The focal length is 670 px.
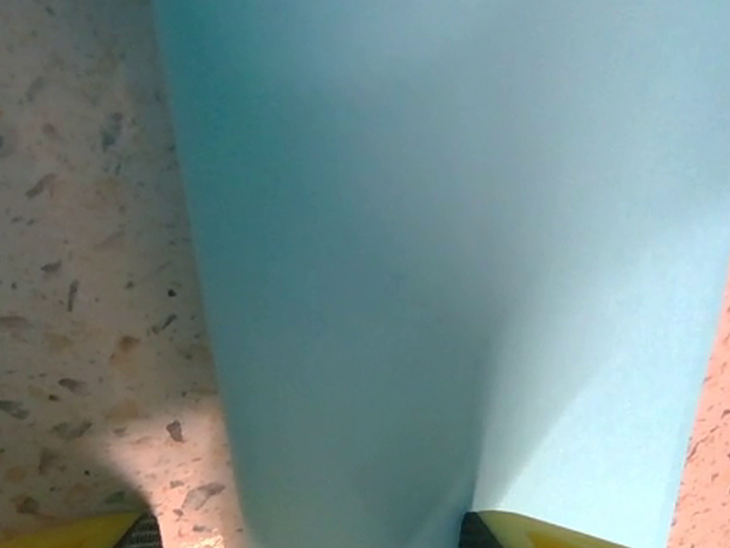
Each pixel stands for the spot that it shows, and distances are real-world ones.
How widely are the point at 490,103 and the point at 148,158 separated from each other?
0.04 m

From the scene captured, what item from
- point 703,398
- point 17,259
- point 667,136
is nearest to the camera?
point 17,259

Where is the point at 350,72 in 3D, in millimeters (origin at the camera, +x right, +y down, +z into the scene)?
(-2, -21, 69)

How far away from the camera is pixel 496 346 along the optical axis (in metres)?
0.09

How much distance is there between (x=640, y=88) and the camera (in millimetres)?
88

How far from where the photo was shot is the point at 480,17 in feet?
0.24

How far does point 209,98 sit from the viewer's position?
0.07 meters

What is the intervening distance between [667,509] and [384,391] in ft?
0.29

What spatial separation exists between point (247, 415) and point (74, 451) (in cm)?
2.2

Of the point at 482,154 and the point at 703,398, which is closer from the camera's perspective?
the point at 482,154

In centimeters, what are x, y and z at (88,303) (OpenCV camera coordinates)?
(-3.1, 0.3, 7.2)

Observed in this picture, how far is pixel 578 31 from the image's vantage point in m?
0.08

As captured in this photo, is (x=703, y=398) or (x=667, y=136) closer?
(x=667, y=136)

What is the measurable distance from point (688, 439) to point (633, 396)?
29 millimetres

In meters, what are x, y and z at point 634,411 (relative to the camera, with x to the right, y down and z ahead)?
(0.046, 0.024, 0.118)

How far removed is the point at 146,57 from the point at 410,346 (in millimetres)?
47

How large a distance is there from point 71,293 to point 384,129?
39 mm

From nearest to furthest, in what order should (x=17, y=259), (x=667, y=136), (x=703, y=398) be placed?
(x=17, y=259)
(x=667, y=136)
(x=703, y=398)

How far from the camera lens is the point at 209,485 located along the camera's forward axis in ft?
0.29

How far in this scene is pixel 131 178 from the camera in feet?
0.23

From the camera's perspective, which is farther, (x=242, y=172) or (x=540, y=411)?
(x=540, y=411)

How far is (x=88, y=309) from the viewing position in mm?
72

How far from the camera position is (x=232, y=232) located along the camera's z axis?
7.4 cm
